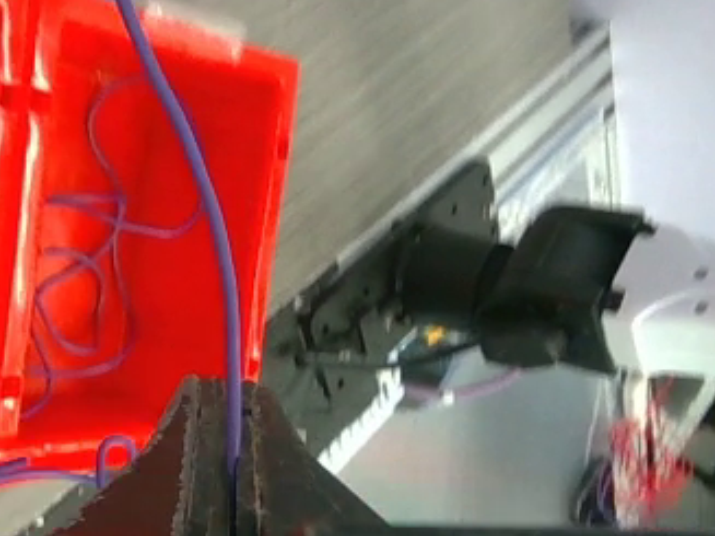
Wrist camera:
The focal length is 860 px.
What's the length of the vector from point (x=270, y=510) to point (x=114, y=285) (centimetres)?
about 30.5 cm

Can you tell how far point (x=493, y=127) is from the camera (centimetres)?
about 62.1 cm

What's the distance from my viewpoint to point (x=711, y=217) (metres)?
about 0.781 m

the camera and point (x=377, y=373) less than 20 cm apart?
nope

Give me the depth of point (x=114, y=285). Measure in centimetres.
about 37.2 cm

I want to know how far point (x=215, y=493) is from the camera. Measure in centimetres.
about 9.0 cm

